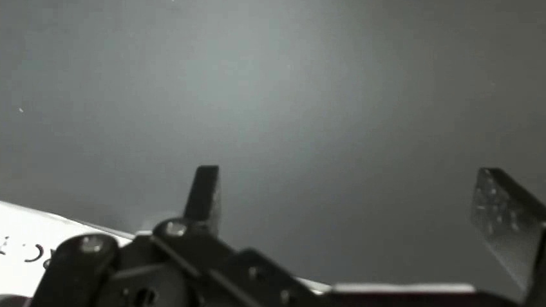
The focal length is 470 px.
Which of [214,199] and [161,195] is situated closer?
[214,199]

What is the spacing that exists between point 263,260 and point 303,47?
0.335 metres

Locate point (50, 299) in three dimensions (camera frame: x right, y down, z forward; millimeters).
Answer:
(-43, 28, 91)

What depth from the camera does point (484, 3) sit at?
1.254ft

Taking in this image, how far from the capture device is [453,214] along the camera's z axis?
49.7 centimetres

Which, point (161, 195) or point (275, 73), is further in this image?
point (161, 195)

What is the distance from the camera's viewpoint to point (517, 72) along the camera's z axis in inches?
16.22

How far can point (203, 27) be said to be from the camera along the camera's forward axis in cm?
40.6

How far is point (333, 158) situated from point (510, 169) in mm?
171

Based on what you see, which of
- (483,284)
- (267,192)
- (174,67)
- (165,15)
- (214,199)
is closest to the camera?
(214,199)

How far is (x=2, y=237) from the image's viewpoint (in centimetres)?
51.1

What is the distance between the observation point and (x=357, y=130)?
45.1cm

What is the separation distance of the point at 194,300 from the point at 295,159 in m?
0.367

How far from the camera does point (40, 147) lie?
484 mm

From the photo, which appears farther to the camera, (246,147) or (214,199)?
(246,147)

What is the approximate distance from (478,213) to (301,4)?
276 millimetres

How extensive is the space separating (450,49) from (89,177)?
0.379 meters

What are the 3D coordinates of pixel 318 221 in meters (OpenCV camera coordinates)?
(0.048, 0.073, 0.513)

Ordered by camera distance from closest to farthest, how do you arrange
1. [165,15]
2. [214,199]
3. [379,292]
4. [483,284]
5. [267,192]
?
[379,292]
[214,199]
[165,15]
[267,192]
[483,284]

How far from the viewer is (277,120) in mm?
450

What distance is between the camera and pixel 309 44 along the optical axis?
1.341ft

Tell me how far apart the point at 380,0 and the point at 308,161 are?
169mm

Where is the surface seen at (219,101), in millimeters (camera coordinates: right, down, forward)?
(-50, -50, 443)
